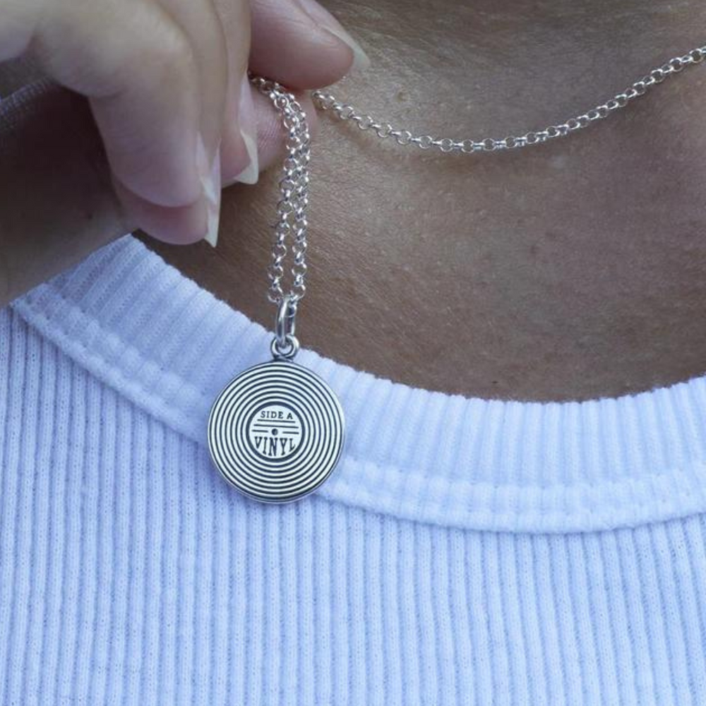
<question>How wide is the pendant at (276, 430), so I know how far to open the claw in mm? Just the number.</question>
<answer>18</answer>
<question>Give me the range from the camera to the pendant at (276, 430). Give it in mm. Just the number.</question>
<answer>236</answer>
<question>What's the distance to the pendant bail from the camera position in mm? Just the number.</question>
<answer>241</answer>
